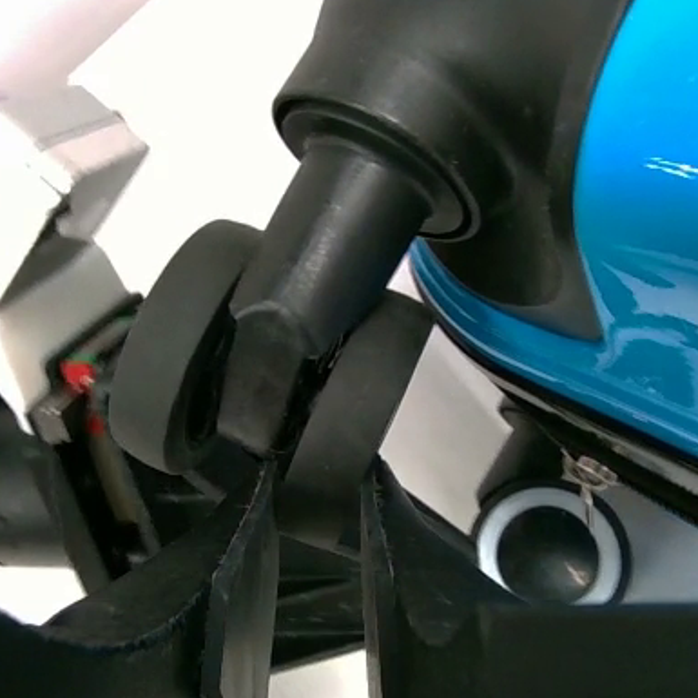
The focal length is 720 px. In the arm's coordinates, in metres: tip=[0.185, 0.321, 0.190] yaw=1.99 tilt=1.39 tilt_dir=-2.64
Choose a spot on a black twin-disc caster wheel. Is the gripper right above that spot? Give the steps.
Black twin-disc caster wheel: at (164, 396)
Where the gripper would land: (501, 619)
Gap right in the image ≈ -0.024 m
Gap up in the image ≈ 0.013 m
Image right, in the arm's axes = (cos(yaw), sin(yaw)) = (cos(1.99), sin(1.99)) = (-0.407, 0.913)
Image up, in the arm's axes = (-sin(yaw), cos(yaw)) = (-0.913, -0.407)
Move = gap right × image right + gap up × image up = -0.024 × (-0.407, 0.913) + 0.013 × (-0.913, -0.407) = (-0.002, -0.027) m
Target = tip + move = (0.185, 0.321) + (-0.002, -0.027) = (0.183, 0.294) m
Length of the move = √((-0.002)² + (-0.027)²) = 0.027 m
Lined up (within 0.02 m)? 0.027 ≥ 0.02, so no
